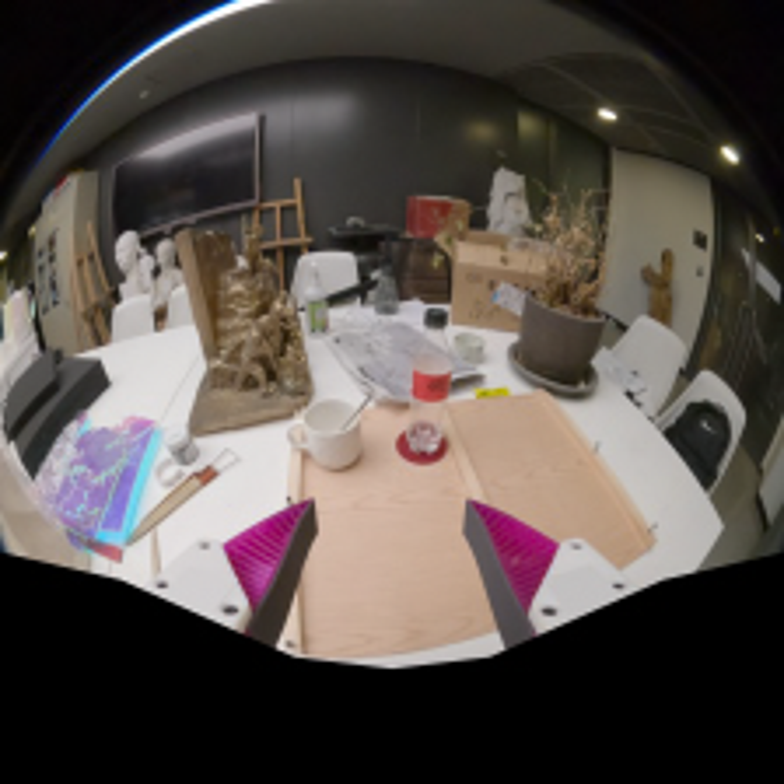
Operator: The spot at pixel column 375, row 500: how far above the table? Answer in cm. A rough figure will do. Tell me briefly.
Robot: Its height is 0 cm.
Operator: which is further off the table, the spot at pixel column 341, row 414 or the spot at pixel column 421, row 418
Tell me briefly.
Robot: It's the spot at pixel column 421, row 418.
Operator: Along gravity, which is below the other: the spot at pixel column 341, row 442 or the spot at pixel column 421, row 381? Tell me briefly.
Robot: The spot at pixel column 341, row 442 is lower.
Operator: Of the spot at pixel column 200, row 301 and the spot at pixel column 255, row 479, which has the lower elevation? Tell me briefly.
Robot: The spot at pixel column 255, row 479 is lower.
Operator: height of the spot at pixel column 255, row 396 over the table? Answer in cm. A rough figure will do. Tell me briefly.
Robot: Its height is 3 cm.
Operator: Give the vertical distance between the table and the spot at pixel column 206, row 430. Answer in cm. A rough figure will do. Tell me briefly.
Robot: Its height is 2 cm.
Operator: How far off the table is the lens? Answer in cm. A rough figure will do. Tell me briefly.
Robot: It's 39 cm up.
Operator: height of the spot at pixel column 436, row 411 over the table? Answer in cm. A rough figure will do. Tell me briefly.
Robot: Its height is 10 cm.
